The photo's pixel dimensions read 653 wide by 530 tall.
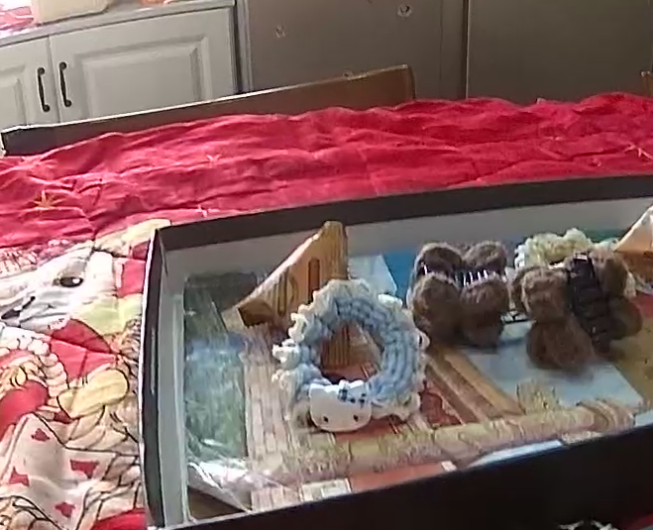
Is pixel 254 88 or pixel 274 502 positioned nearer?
pixel 274 502

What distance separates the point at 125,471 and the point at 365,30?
130.8cm

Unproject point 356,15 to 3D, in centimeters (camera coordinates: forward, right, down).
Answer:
(143.0, 4.6, -50.4)

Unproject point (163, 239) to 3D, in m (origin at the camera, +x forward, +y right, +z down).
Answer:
(0.373, -0.083, -0.015)

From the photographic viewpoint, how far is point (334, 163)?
1.797 feet

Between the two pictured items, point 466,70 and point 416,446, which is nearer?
point 416,446

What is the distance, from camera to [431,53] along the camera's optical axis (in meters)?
1.480

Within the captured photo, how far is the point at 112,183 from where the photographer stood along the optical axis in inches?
21.33

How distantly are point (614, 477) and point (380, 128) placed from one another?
46.5 centimetres

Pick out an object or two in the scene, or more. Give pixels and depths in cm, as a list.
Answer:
- pale blue scrunchie (352,348): 32.1 cm
- shallow black box (555,486): 20.4 cm

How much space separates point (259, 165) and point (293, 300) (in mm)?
254

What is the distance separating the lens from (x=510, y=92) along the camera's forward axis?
60.36 inches

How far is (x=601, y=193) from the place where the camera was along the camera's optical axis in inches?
16.13

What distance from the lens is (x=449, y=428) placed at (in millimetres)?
266

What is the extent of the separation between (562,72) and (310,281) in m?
1.396

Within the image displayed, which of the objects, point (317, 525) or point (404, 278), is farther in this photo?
point (404, 278)

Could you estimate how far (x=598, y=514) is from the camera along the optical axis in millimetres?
214

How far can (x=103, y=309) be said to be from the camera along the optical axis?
0.377 meters
